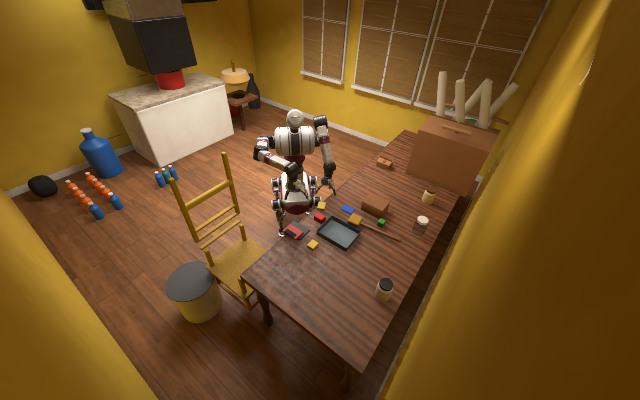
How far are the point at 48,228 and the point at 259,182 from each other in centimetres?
226.0

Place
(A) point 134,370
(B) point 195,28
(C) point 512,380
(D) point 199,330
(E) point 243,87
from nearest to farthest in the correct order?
(C) point 512,380, (A) point 134,370, (D) point 199,330, (B) point 195,28, (E) point 243,87

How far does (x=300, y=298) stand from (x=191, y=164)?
3011 mm

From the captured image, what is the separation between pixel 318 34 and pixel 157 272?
12.395 feet

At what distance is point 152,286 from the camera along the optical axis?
2378 mm

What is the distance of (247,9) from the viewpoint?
14.900 feet

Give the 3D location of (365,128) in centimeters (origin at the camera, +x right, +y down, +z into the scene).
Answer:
(75.2, -118.1, 440.1)

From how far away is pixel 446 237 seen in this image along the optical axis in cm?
294.0

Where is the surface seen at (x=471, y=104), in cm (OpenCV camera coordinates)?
(125.1, -78.8, 220.0)

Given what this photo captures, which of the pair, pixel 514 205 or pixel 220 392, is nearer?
pixel 514 205

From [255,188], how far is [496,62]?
3110mm

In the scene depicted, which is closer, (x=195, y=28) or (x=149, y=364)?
(x=149, y=364)

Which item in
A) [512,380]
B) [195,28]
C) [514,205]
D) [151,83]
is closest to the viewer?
[512,380]

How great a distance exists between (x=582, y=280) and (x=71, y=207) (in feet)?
13.762

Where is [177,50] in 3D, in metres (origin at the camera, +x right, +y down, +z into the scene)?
(-1.732, -1.817, 3.239)

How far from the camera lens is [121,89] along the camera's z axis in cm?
358.5

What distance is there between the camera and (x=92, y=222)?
9.551ft

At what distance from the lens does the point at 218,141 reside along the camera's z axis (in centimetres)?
427.5

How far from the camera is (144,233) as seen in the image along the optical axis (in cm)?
282.4

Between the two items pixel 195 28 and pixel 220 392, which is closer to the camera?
pixel 220 392

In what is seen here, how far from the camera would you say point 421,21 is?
3.102 m

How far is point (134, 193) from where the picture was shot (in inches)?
129.41

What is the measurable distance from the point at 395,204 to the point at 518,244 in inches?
70.29
